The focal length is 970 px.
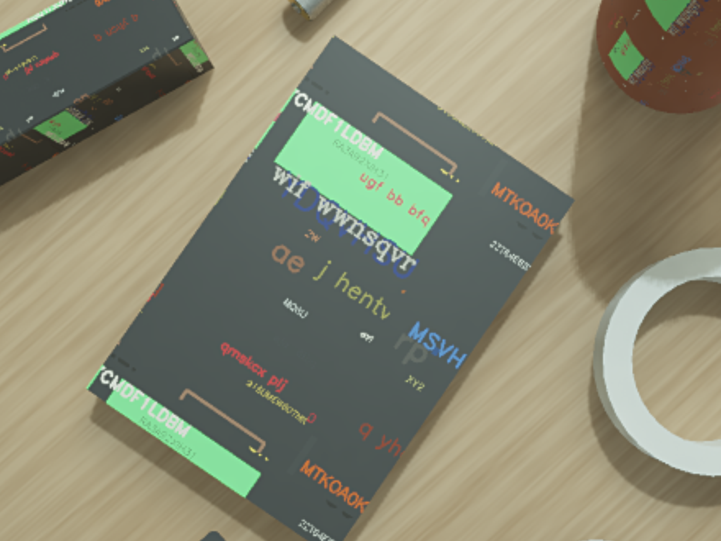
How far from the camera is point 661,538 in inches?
17.32

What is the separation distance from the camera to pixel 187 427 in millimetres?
435

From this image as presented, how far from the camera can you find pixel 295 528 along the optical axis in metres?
0.428

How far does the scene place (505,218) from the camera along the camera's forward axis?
43.5 cm

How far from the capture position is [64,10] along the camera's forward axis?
0.429 metres

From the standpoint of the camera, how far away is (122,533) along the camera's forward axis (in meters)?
0.453

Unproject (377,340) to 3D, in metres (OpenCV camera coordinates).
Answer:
(0.008, 0.031, 0.433)

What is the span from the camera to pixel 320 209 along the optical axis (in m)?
0.439

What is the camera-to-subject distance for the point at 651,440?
1.380 feet

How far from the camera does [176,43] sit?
426mm
